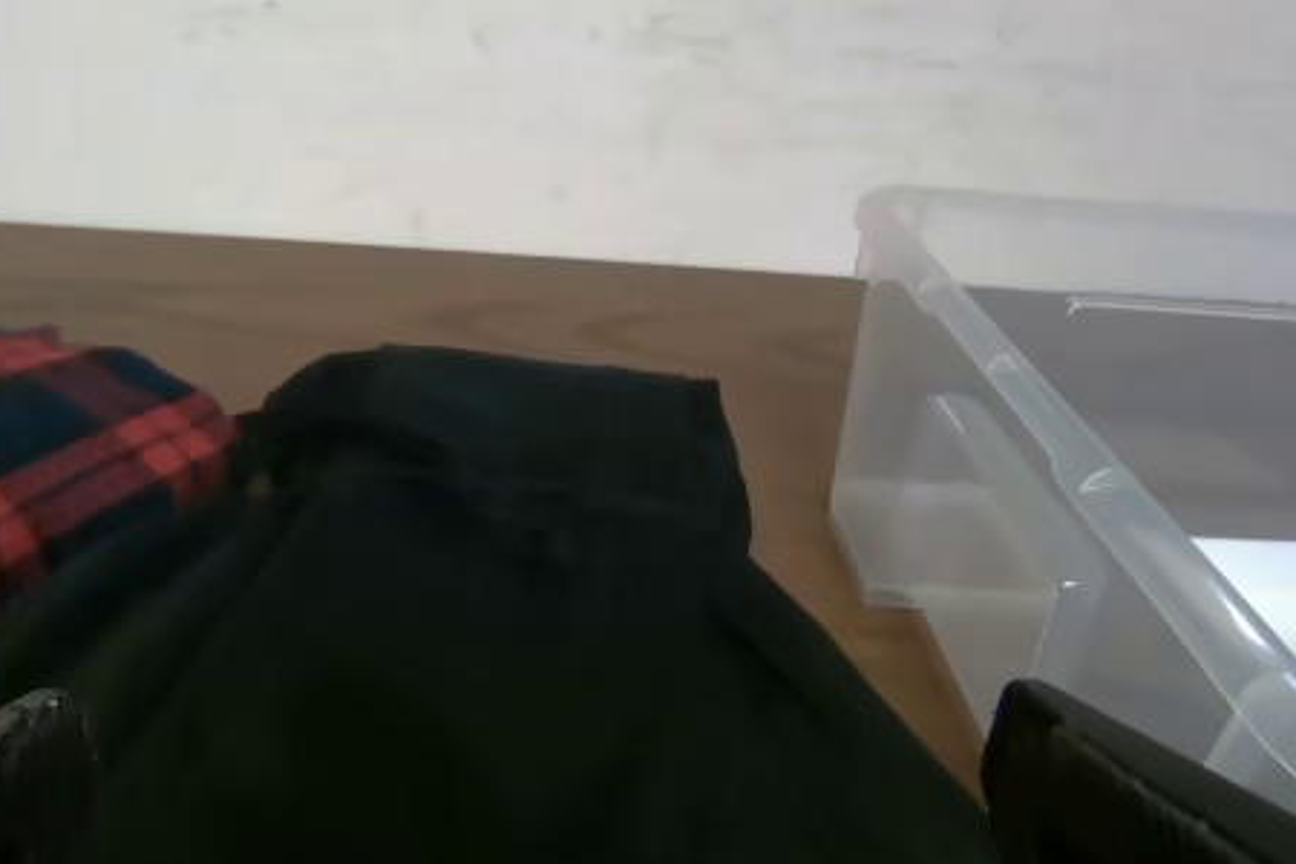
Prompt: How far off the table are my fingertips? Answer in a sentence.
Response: I'd estimate 16.2 cm.

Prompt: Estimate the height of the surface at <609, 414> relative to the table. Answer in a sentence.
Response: Its height is 3.3 cm.

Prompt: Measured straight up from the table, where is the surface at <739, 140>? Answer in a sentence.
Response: It's 8.5 cm up.

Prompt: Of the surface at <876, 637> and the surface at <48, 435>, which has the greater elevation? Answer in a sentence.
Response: It's the surface at <48, 435>.

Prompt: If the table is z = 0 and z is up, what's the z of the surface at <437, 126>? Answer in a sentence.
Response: Its height is 7.9 cm.

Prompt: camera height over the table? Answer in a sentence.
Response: The camera is at 24.1 cm.

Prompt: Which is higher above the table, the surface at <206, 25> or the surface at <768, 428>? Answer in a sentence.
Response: It's the surface at <206, 25>.

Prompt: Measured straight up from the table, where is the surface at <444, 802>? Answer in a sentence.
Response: It's 3.6 cm up.

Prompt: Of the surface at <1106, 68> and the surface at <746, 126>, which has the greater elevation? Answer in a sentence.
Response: The surface at <1106, 68> is higher.

